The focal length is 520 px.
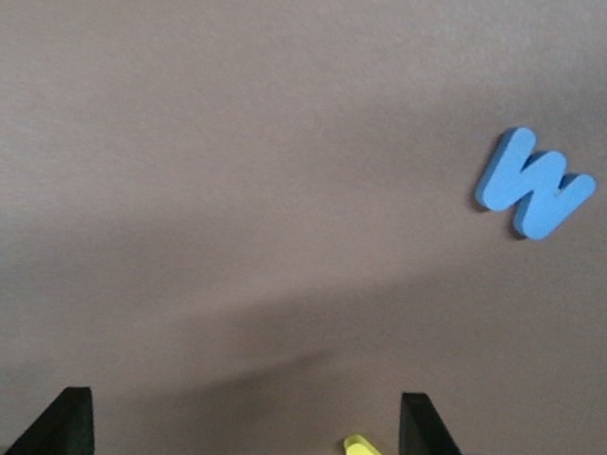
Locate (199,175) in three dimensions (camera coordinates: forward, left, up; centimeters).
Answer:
(19.4, 3.9, 1.9)

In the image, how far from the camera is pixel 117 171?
192 millimetres

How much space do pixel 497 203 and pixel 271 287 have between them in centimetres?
9.1

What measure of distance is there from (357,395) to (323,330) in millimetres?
31

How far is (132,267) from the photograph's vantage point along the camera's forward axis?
0.20 metres

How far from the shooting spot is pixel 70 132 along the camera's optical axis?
188 millimetres

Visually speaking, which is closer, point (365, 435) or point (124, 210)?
point (124, 210)

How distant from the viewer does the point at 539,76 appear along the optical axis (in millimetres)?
197

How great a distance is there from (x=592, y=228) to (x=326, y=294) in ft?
0.35

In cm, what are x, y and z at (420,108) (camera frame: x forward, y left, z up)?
(19.6, -4.4, 4.4)

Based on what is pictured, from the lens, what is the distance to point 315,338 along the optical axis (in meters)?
0.21

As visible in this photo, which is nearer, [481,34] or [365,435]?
[481,34]

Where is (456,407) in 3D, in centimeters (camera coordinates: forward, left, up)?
(21.7, -6.3, -7.4)

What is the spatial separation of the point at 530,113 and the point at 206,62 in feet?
0.40

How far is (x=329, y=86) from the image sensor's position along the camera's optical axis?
0.630 ft

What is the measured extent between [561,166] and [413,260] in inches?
2.54

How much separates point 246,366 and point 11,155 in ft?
0.40

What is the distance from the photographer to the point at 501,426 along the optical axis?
0.723 feet

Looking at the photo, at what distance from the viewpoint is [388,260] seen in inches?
8.07

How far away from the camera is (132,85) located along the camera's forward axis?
0.613ft
